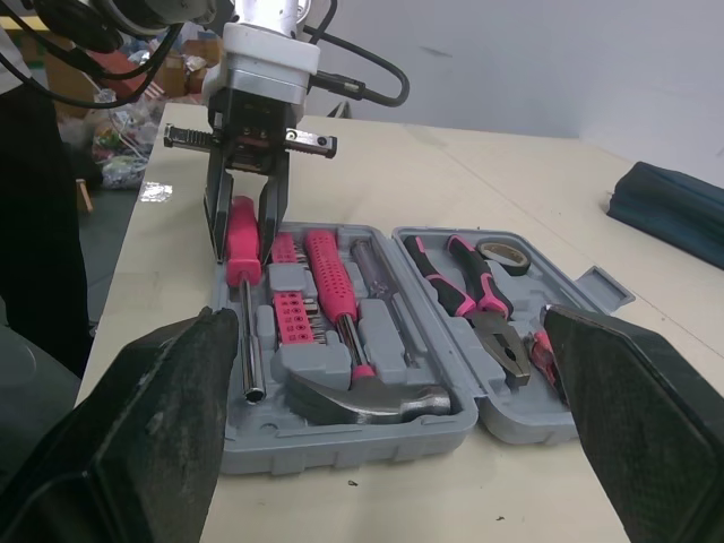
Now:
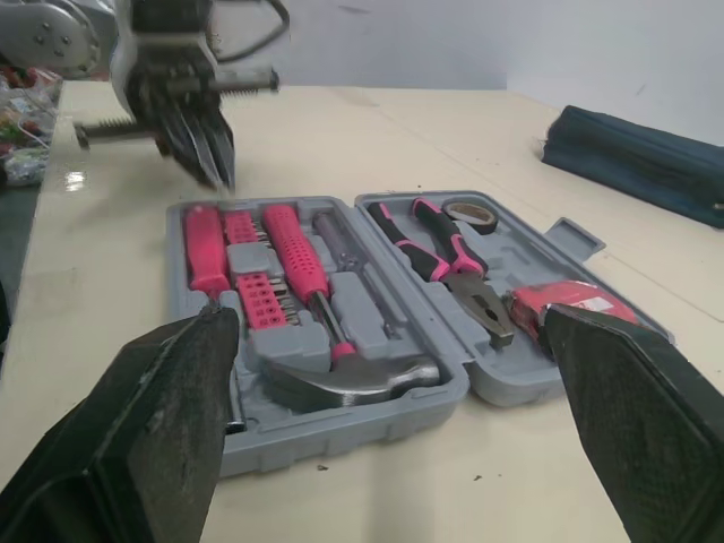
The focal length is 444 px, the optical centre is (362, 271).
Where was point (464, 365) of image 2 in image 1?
[475, 400]
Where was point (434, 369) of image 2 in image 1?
[447, 399]
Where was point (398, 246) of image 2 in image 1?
[428, 279]
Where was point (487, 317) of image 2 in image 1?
[505, 356]
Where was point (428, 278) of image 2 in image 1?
[452, 313]
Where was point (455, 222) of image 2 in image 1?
[487, 261]
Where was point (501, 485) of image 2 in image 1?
[499, 520]
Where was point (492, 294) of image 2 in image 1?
[514, 335]
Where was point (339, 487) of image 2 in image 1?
[344, 498]
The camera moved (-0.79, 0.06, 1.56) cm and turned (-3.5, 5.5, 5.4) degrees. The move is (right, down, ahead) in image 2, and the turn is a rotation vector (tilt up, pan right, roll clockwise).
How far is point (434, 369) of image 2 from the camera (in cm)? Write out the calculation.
Match in image 1: (447, 399)
Lens distortion: small
Without the rotation = (447, 399) rotated by (3.5, -5.5, -5.4) degrees = (413, 362)
Disparity in x = 413 − 434 = -21 px
Pixels from centre = 413 − 362 = 51 px
Depth = (focal length × move right − pixels from centre × move ahead) ÷ disparity = (444 × (-0.79) − 51 × 1.56) ÷ (-21) = (-350.76 − 79.56) ÷ (-21) = -430.32 ÷ (-21) = 20.5 cm
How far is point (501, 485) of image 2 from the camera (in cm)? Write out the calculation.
Match in image 1: (499, 520)
Lens distortion: small
Without the rotation = (499, 520) rotated by (3.5, -5.5, -5.4) degrees = (470, 469)
Disparity in x = 470 − 501 = -31 px
Pixels from centre = 470 − 362 = 108 px
Depth = (focal length × move right − pixels from centre × move ahead) ÷ disparity = (444 × (-0.79) − 108 × 1.56) ÷ (-31) = (-350.76 − 168.48) ÷ (-31) = -519.24 ÷ (-31) = 16.7 cm
